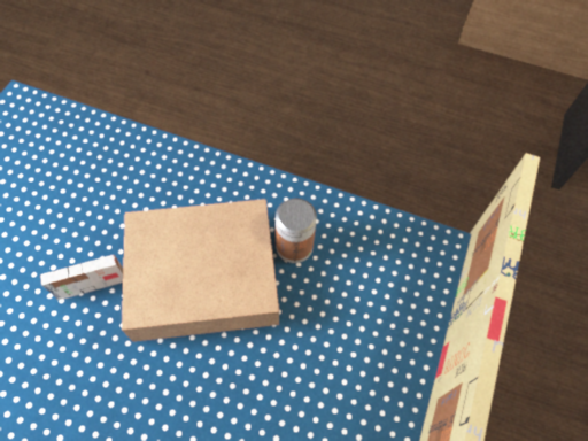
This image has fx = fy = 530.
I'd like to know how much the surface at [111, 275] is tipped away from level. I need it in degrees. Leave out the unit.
90
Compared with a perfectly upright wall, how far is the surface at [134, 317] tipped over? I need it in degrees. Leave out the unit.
90
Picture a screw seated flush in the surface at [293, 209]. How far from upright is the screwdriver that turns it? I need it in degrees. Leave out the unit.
0
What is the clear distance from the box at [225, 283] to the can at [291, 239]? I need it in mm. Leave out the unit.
10
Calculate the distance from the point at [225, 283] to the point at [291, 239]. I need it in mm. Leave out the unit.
126
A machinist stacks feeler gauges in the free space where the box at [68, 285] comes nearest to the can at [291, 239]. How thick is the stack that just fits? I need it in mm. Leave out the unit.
265
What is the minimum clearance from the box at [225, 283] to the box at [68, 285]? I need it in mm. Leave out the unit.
11
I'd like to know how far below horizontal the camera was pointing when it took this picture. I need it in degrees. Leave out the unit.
62
